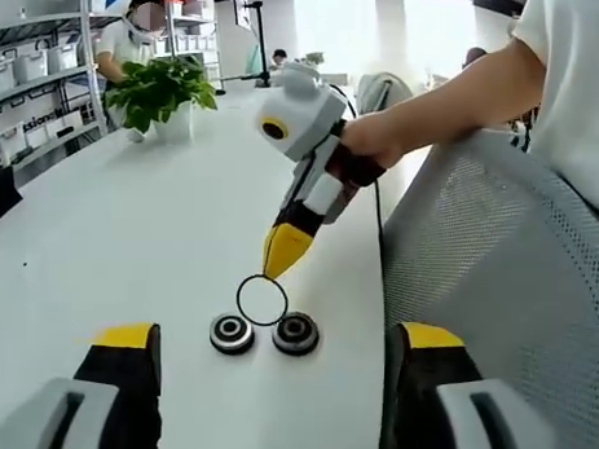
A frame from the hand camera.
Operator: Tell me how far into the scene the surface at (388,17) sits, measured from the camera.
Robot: Approximately 167.1 inches.
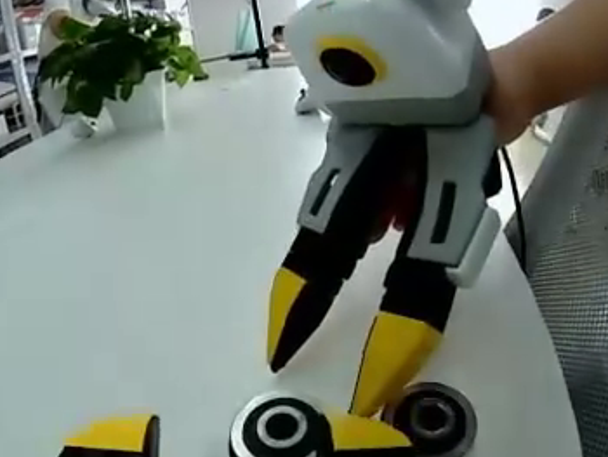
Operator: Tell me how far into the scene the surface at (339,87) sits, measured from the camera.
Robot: Approximately 5.7 inches.
